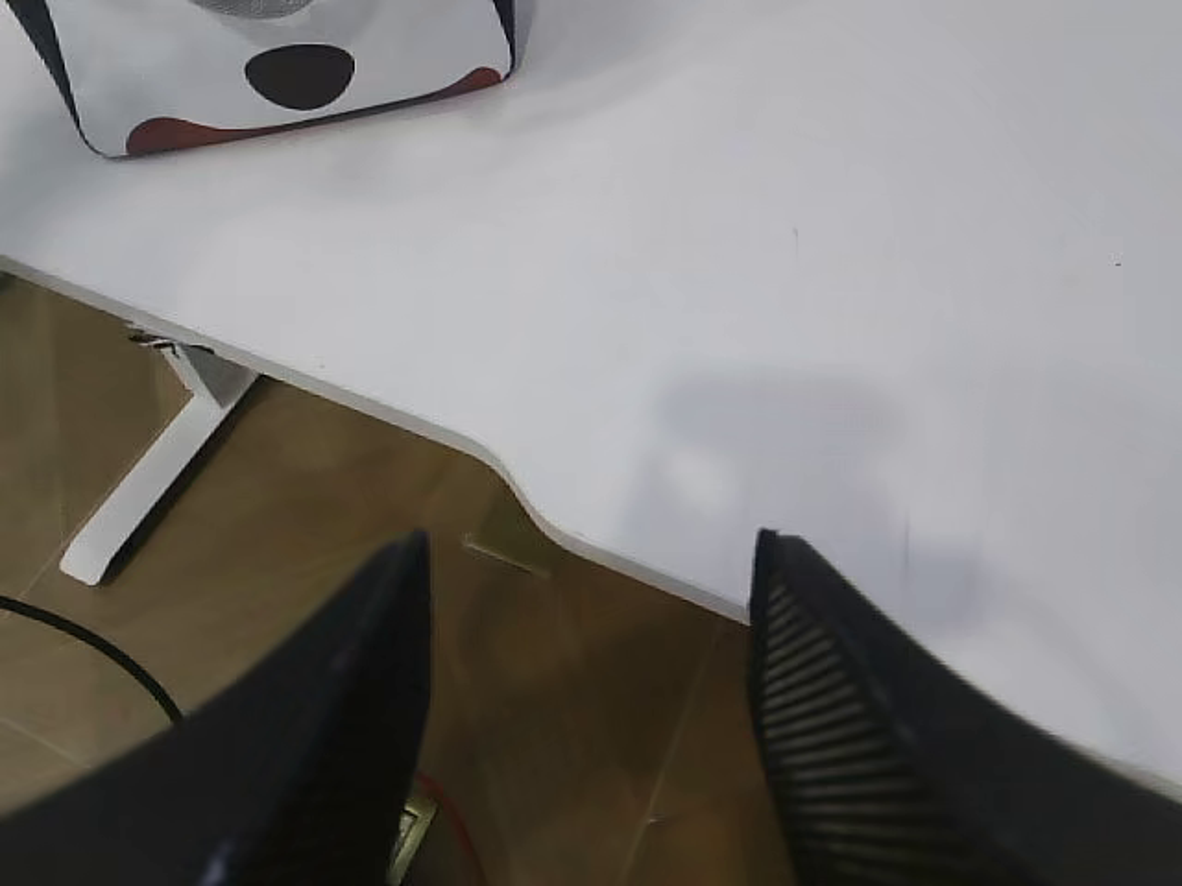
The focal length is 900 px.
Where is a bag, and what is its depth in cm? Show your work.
Pixel: (157, 74)
Endpoints: (54, 78), (503, 78)
Apparent span = 503 − 54 = 449 px
Actual span ≈ 23.0 cm
Depth = focal length × actual span ÷ apparent span = 900 × 23.0 ÷ 449 = 46.1 cm
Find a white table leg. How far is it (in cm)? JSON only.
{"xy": [215, 379], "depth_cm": 127.3}
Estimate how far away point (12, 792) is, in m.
1.069
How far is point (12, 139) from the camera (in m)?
0.498
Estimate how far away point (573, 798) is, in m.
1.061
